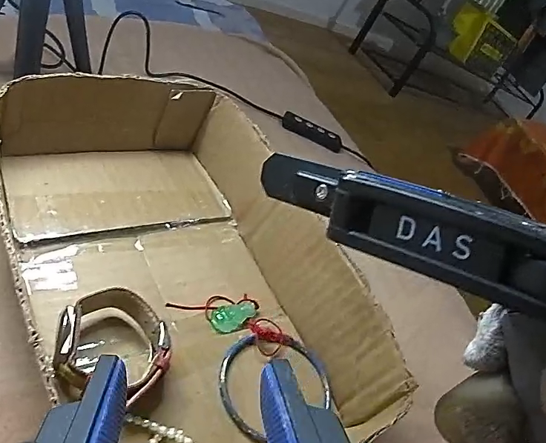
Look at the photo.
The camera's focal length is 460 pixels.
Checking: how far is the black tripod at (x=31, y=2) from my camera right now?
9.6 in.
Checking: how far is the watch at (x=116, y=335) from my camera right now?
9.0 in.
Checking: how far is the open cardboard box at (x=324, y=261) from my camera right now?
11.0 in.
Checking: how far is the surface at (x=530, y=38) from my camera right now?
82.6 in.
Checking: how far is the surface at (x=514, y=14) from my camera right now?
79.4 in.
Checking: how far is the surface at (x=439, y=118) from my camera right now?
78.1 in.
